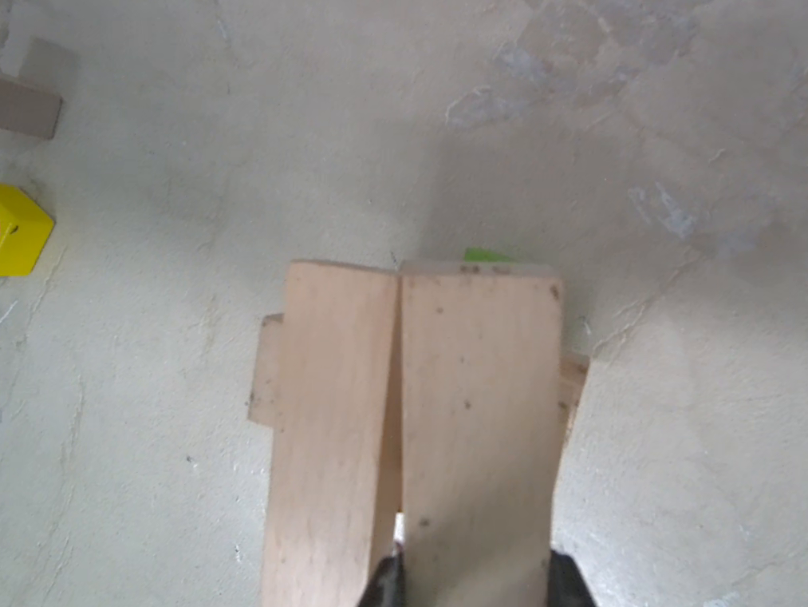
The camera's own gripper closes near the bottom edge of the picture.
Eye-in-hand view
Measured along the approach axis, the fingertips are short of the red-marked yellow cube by 16.2 centimeters.
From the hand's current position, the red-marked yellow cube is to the left.
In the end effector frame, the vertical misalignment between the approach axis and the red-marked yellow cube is 0.4 centimeters up.
